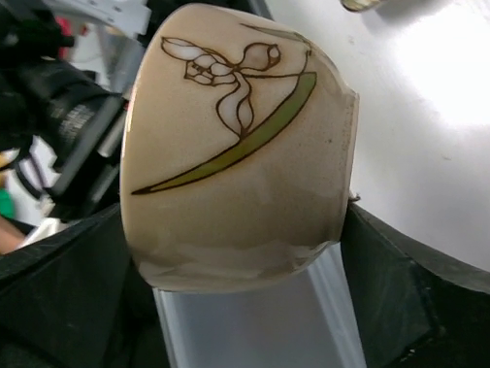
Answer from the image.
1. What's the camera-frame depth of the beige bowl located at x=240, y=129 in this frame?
108 mm
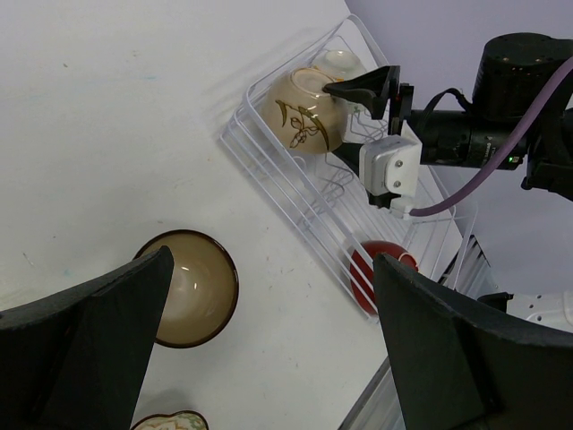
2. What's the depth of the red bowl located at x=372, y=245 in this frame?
535 mm
